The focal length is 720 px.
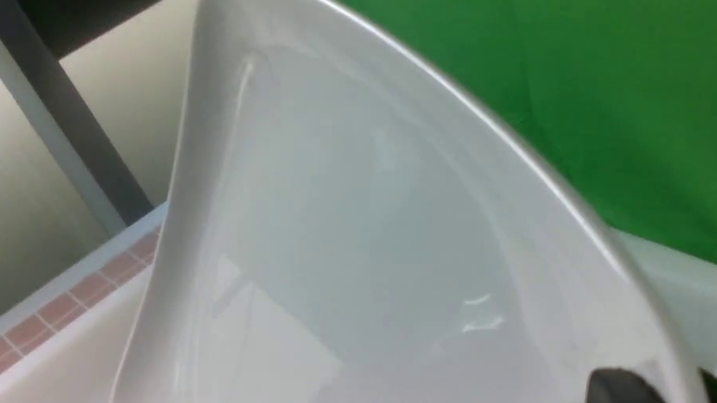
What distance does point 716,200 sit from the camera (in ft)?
1.184

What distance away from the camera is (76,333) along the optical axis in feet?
1.715

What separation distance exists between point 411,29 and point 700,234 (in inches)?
8.08

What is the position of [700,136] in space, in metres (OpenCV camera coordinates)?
(0.165, -0.031, 0.344)

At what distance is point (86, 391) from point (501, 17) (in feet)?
1.279

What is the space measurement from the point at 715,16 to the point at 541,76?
104 mm

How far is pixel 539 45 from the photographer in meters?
0.379

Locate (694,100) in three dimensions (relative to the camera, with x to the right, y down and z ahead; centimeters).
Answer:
(15.7, -4.7, 33.4)

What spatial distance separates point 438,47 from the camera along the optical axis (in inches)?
17.22

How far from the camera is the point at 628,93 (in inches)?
14.09

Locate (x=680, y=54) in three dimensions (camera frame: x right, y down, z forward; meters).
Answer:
(0.145, -0.067, 0.324)

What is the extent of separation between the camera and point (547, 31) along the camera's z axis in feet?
1.212

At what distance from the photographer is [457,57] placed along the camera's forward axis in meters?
0.431

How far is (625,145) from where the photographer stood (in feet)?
1.247

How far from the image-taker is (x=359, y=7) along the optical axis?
465 millimetres

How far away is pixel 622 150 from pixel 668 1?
0.306 ft

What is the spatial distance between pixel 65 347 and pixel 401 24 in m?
0.325
